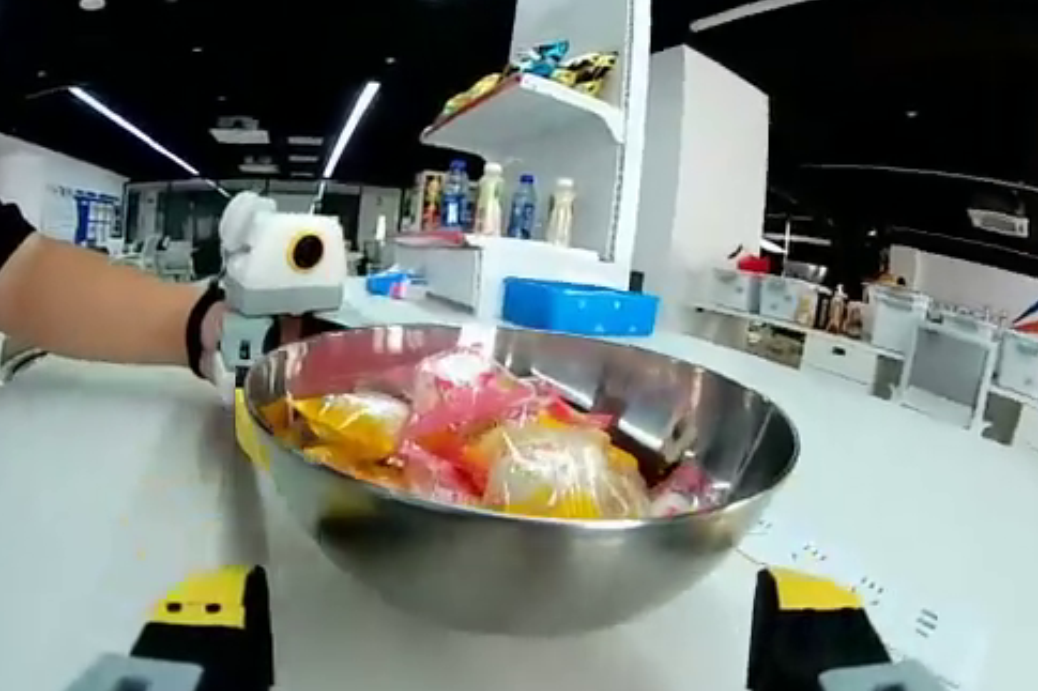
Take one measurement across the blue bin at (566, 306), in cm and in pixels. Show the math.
Actual span: about 30.4 cm
Edge pixels: (504, 300), (653, 318)
Span in the image = sqrt((653 - 504)^2 + (318 - 300)^2) = 150 px
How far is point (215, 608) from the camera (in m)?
0.070
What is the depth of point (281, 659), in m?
0.115
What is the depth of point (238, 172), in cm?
520.5
